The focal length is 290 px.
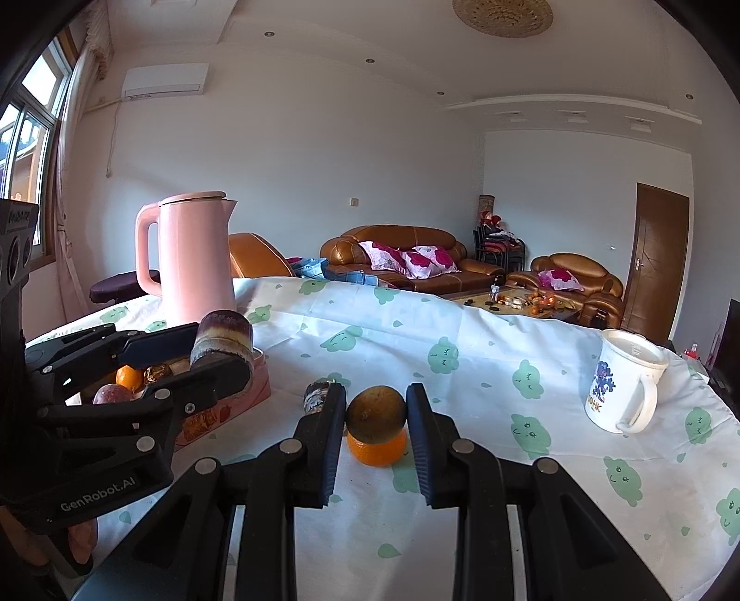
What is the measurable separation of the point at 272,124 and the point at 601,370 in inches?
113.91

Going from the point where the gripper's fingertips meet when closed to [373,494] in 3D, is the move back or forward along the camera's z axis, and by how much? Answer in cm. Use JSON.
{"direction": "forward", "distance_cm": 4.6}

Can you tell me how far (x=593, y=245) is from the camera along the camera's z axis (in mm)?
2942

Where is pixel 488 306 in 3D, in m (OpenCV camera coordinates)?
(0.741, -0.079, 1.733)

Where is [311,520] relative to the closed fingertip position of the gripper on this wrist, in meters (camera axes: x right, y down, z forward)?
(-0.042, 0.096, 0.020)

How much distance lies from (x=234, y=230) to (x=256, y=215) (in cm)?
24.7

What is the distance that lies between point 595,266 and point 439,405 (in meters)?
3.749

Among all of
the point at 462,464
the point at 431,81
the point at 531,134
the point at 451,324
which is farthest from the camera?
the point at 531,134

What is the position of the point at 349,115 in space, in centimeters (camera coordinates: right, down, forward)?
(-25.5, -219.2, 249.7)

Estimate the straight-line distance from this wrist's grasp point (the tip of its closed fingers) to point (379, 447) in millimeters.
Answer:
86

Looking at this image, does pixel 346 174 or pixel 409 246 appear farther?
pixel 409 246

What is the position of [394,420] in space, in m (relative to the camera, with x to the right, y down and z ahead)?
(0.009, 0.041, 0.110)

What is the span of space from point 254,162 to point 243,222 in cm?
57.4

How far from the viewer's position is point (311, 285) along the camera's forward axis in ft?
1.629

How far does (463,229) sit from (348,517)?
4453 millimetres

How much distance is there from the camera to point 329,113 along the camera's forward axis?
7.760 ft

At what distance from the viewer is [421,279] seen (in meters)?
2.607

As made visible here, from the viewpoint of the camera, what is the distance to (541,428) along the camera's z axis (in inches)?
9.36

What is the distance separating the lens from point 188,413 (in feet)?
0.308

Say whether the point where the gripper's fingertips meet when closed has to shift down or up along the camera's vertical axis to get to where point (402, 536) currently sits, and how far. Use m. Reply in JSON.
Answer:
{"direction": "down", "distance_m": 0.103}

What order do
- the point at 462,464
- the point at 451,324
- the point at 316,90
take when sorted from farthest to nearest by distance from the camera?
the point at 316,90 → the point at 451,324 → the point at 462,464

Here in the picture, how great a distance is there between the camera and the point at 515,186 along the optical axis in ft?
12.132

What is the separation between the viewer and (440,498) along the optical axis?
6.4cm

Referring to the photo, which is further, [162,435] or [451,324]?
[451,324]

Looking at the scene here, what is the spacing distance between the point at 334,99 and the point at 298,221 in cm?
143.3

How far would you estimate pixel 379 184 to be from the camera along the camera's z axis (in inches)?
118.55
